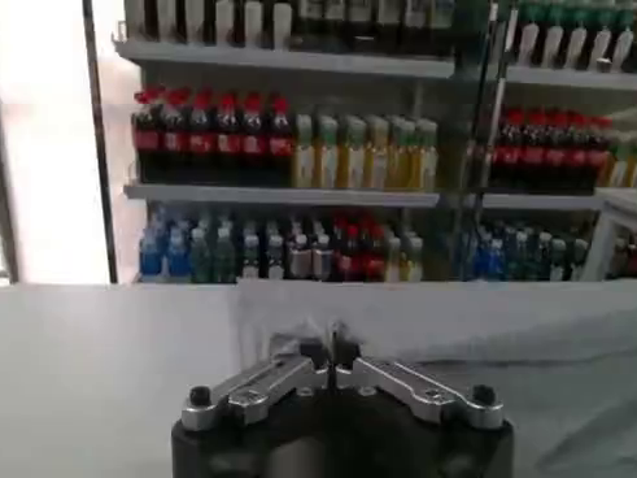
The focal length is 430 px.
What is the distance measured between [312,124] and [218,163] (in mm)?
287

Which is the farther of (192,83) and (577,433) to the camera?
(192,83)

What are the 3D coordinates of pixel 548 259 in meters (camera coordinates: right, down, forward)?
(0.737, 0.065, 1.401)

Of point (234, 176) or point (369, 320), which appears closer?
point (369, 320)

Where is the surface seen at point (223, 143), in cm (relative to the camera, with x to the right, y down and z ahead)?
(-25.4, -25.4, 113.5)

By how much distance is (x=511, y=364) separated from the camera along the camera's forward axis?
36.3 centimetres

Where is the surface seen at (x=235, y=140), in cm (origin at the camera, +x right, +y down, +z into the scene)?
(-22.3, -26.1, 113.9)

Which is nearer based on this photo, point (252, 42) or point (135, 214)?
point (252, 42)

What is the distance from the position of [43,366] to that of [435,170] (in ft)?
3.75

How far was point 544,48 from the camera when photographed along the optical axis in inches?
48.51

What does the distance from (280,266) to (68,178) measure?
105.0 centimetres

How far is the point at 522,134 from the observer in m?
1.28

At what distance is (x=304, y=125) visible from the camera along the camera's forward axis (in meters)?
1.18

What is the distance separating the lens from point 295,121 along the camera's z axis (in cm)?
118.6

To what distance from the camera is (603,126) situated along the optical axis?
1.33m

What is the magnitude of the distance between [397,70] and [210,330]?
38.38 inches

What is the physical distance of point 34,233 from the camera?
5.726 feet

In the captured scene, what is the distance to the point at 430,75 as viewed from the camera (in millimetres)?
1179

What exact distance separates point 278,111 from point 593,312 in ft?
2.98

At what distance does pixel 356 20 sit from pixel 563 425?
1099mm

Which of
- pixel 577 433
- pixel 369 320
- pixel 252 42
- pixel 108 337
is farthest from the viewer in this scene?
pixel 252 42

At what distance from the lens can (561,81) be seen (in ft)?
4.02

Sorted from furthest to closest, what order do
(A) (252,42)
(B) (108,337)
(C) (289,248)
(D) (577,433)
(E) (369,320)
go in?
(C) (289,248) → (A) (252,42) → (E) (369,320) → (B) (108,337) → (D) (577,433)
